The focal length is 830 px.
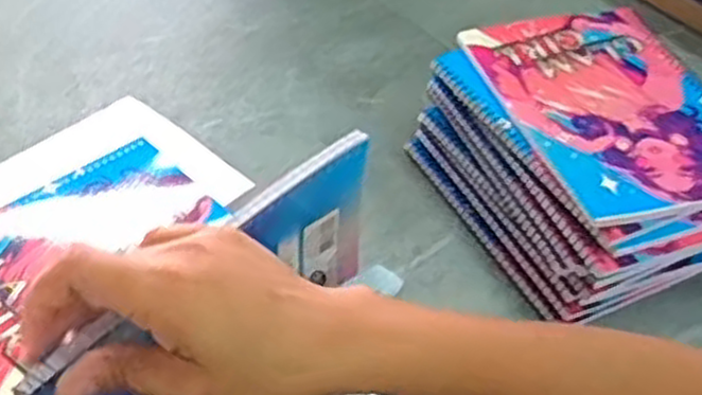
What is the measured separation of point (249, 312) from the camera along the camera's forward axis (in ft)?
0.974

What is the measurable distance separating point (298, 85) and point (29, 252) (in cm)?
28.0

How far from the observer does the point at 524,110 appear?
0.574m

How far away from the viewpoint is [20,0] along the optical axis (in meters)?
0.773

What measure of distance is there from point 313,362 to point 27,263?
0.303 m

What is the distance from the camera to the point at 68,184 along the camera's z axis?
1.906 ft

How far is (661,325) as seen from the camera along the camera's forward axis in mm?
584

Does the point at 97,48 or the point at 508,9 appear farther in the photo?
the point at 508,9

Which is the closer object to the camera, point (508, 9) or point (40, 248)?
point (40, 248)

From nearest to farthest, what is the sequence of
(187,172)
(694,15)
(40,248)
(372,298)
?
(372,298) → (40,248) → (187,172) → (694,15)

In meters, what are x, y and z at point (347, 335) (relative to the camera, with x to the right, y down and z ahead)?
(-0.002, 0.052, 0.312)

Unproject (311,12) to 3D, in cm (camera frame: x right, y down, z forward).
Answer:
(-3.8, -17.8, 79.3)

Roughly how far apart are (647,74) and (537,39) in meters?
0.083

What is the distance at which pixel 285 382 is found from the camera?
30.2 centimetres

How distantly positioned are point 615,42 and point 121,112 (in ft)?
1.257

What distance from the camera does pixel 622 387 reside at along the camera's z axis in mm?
358

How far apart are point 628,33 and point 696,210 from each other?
17.3cm

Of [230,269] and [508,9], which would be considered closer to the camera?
[230,269]

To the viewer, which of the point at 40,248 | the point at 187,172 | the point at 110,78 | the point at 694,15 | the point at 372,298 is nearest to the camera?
the point at 372,298

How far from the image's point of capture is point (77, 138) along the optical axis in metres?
0.619

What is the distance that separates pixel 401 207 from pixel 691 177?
20.1cm

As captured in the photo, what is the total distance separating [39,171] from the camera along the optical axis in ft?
1.939

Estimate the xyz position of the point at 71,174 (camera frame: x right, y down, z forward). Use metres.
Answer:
(-0.201, -0.017, 0.585)
